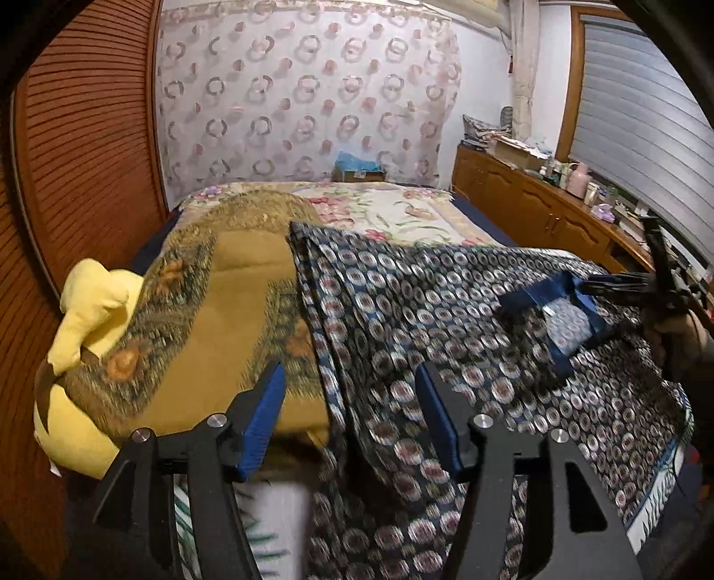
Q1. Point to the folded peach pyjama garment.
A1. I can't tell, because I don't see any folded peach pyjama garment.

